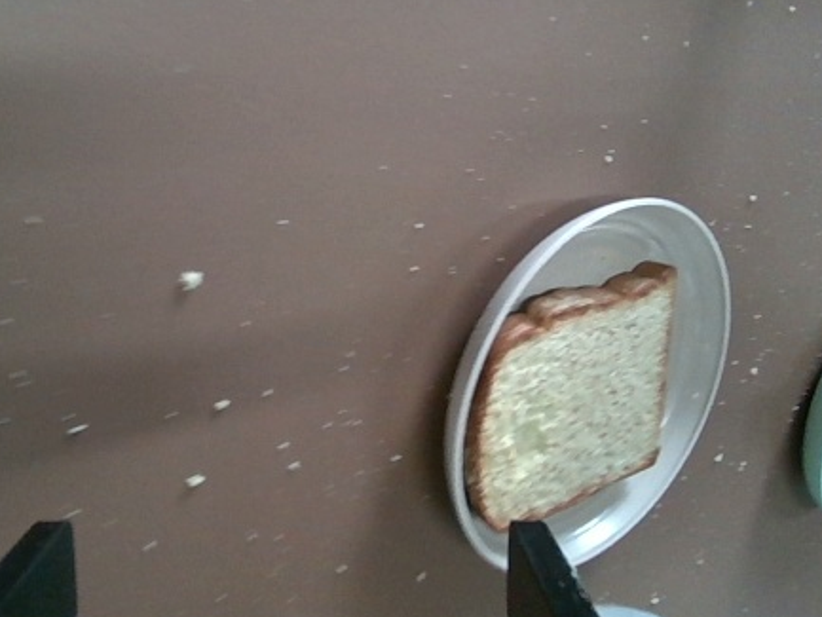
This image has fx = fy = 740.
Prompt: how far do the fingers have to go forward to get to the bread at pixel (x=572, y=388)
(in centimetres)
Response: 18.2 cm

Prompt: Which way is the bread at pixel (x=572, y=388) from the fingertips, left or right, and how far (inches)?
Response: Right by 4.7 in

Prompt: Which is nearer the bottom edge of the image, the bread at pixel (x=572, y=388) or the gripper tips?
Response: The gripper tips

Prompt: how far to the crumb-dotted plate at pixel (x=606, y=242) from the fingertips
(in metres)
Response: 0.251 m

